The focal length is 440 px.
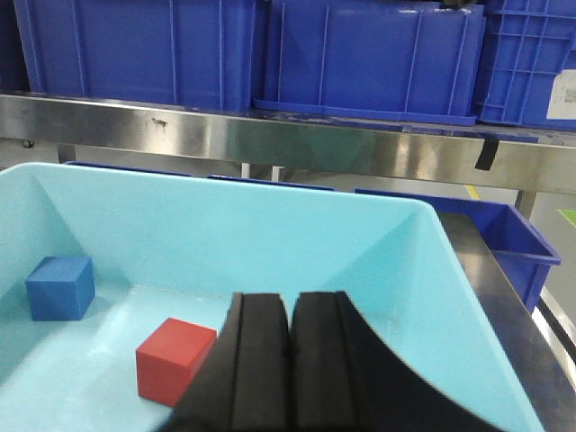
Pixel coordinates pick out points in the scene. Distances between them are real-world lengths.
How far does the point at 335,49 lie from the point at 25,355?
584mm

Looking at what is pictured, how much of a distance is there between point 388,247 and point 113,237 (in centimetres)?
22.2

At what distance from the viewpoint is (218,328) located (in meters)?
0.336

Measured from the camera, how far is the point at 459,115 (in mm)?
714

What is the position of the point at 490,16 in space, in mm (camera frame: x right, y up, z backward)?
(309, 285, -691)

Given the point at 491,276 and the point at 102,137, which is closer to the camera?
the point at 491,276

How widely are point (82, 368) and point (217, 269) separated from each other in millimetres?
119

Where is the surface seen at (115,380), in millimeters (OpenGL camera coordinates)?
(-110, -114, -285)

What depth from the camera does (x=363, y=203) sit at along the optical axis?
33.5 cm

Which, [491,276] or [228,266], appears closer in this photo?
[228,266]

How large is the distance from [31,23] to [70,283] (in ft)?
1.521

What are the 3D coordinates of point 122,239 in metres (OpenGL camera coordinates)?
(-0.136, -0.032, -0.366)

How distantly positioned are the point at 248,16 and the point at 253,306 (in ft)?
1.892

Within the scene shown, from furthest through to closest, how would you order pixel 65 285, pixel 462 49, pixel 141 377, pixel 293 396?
pixel 462 49 > pixel 65 285 > pixel 141 377 > pixel 293 396

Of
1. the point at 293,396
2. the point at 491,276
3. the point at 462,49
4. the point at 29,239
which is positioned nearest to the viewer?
the point at 293,396

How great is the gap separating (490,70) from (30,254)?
0.676m

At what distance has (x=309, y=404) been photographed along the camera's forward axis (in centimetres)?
7.2

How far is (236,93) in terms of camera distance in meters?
0.633

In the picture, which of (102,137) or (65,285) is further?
(102,137)

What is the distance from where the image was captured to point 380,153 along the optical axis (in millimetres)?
552

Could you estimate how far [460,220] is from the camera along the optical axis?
0.560 meters

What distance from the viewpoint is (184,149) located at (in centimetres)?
57.8

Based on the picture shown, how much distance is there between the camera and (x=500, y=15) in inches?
26.56
